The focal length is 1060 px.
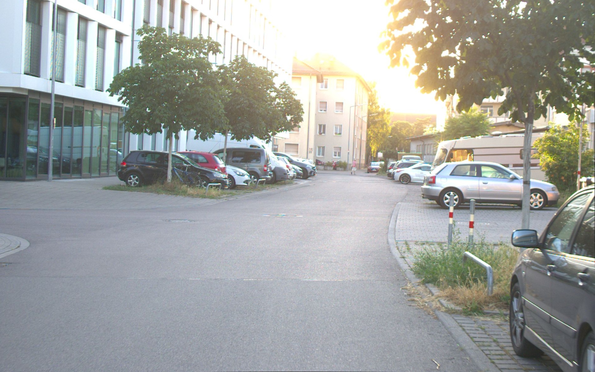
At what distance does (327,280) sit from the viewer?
14081 millimetres

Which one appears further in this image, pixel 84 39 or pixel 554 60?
pixel 84 39

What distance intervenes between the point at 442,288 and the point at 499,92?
2599mm

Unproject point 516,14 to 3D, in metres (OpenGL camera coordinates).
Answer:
(2.48, 1.87, -11.91)

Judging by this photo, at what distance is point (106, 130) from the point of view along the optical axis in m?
56.1

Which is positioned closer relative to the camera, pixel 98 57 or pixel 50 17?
pixel 50 17

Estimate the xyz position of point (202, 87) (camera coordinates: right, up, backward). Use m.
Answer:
(-3.32, 3.34, -37.86)

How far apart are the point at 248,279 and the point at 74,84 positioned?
30.2 metres

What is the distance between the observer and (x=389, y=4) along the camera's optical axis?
38.5 feet

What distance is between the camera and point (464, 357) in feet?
28.6

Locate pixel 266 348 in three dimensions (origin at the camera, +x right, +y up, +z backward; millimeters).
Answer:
(-247, -1393, -8932)

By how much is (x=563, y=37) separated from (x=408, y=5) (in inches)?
66.8

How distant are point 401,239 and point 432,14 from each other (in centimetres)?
1023

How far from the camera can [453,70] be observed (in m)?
11.4

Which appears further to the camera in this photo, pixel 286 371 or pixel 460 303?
pixel 460 303

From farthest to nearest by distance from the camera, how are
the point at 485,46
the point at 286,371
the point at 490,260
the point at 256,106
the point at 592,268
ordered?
the point at 256,106 > the point at 490,260 > the point at 485,46 > the point at 286,371 > the point at 592,268

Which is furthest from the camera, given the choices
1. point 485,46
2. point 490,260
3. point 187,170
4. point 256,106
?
point 256,106

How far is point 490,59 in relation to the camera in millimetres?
11517

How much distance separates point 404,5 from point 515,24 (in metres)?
1.68

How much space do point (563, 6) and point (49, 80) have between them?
101ft

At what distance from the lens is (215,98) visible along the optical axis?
37122mm

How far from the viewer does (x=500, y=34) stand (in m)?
11.1

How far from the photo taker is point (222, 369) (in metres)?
8.04
